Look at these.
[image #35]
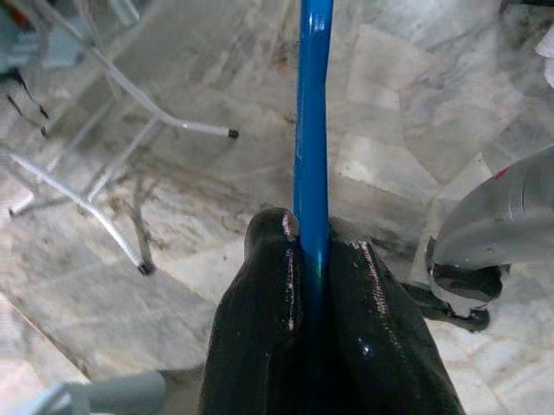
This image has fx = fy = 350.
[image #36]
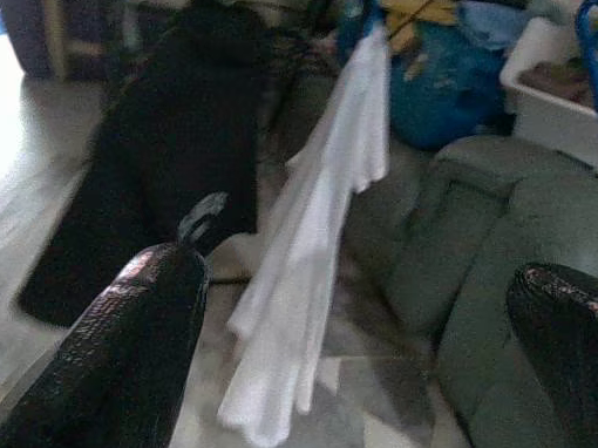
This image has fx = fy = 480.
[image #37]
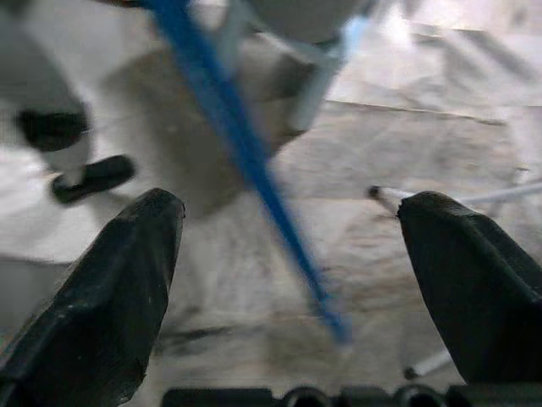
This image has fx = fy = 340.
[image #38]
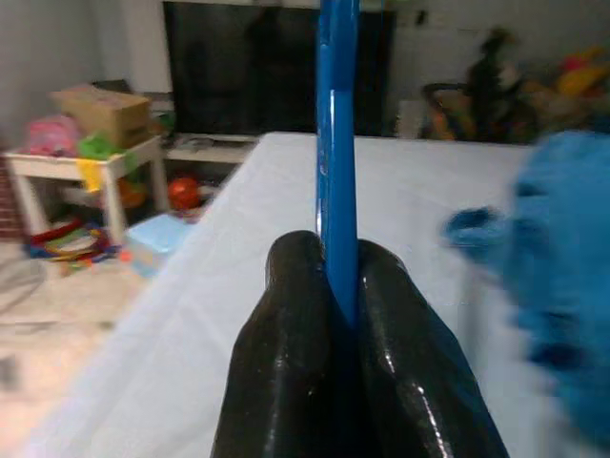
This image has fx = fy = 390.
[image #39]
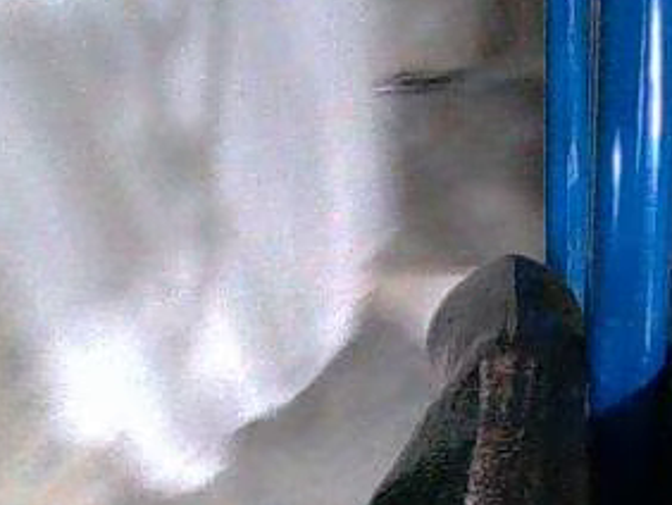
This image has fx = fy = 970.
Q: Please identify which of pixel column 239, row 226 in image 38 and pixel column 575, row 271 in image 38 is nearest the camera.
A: pixel column 575, row 271 in image 38
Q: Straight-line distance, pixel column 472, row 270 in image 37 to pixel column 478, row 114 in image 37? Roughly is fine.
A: About 1.27 meters, straight-line.
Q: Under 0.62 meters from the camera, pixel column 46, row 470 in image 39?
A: no
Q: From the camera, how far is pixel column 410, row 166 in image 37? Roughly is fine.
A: That's 1.01 meters.
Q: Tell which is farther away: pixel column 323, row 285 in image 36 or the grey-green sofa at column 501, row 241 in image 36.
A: The grey-green sofa at column 501, row 241 in image 36 is the farther one.
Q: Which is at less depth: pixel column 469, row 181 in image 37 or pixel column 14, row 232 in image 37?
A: The nearer one is pixel column 14, row 232 in image 37.
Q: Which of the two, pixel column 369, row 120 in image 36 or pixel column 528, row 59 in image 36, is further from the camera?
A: That's pixel column 528, row 59 in image 36.
